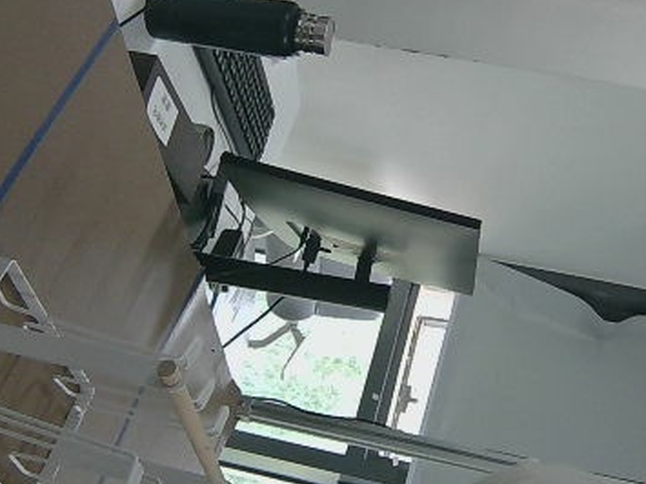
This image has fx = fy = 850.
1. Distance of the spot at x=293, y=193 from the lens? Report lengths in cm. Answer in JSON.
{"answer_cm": 103.5}
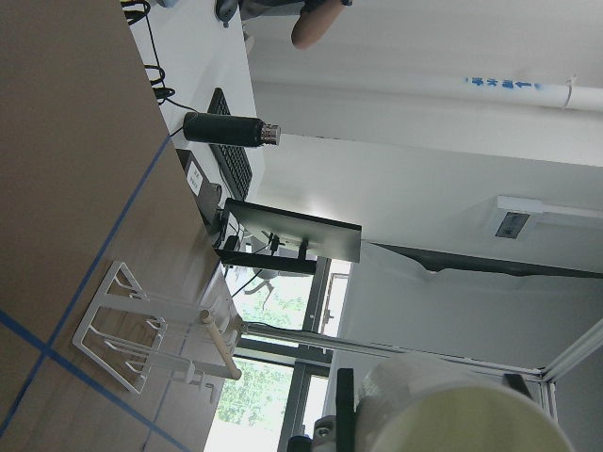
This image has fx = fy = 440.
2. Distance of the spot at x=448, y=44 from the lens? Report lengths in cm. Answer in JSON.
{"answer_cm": 253.0}
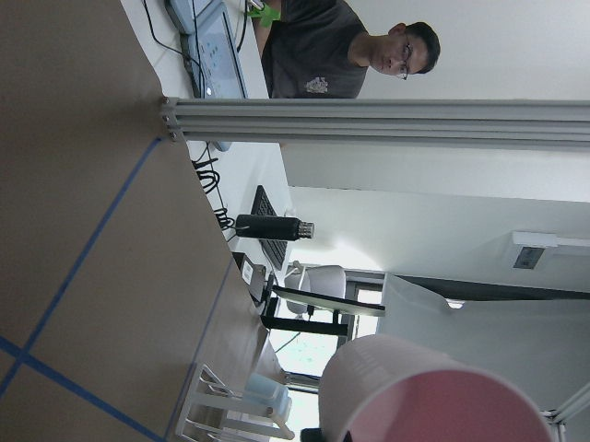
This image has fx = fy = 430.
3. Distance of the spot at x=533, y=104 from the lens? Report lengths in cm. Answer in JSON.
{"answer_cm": 52.0}
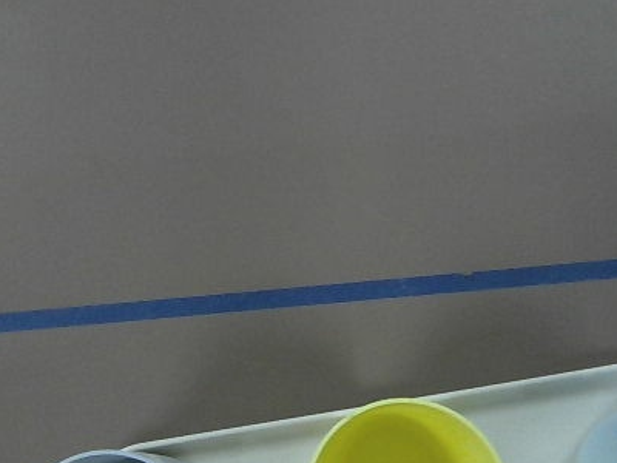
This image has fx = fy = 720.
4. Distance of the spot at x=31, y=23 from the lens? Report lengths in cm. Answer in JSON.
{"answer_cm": 40.4}
